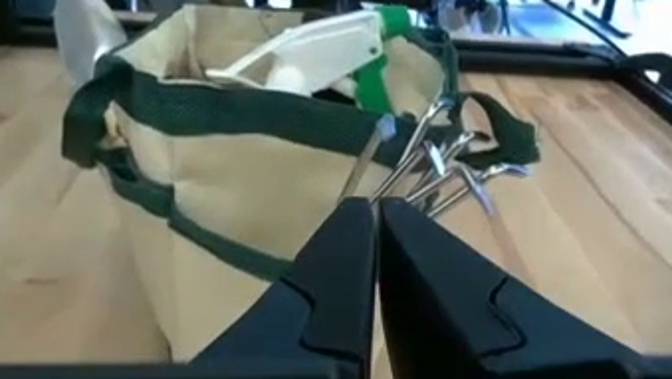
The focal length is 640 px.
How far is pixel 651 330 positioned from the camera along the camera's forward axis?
371 millimetres

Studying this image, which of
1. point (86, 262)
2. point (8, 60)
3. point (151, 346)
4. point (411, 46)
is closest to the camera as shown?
point (411, 46)

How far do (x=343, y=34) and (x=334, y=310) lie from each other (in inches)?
8.66

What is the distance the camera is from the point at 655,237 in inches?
18.10

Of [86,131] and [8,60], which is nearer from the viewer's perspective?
[86,131]

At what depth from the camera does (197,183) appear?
23.2 cm

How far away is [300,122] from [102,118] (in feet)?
0.276

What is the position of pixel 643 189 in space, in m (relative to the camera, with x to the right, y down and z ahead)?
(0.245, -0.001, 0.520)

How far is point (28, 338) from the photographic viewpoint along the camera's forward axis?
12.80 inches

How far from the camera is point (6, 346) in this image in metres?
0.320

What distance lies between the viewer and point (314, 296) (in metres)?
0.072

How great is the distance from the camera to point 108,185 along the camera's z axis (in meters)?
0.461

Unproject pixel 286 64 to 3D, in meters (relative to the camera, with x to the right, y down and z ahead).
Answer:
(-0.021, -0.053, 0.268)

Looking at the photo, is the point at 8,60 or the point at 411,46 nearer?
the point at 411,46

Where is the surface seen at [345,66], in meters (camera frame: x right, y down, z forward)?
(0.004, -0.054, 0.278)

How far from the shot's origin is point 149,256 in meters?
0.256

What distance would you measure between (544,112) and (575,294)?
1.008 feet

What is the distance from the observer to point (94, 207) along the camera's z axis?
17.18 inches

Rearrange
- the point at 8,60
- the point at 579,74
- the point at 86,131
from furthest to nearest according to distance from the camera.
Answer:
the point at 579,74, the point at 8,60, the point at 86,131

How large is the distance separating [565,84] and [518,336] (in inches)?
28.94

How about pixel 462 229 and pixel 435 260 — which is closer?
pixel 435 260

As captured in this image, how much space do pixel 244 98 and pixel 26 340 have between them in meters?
0.191

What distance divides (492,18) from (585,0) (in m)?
1.112
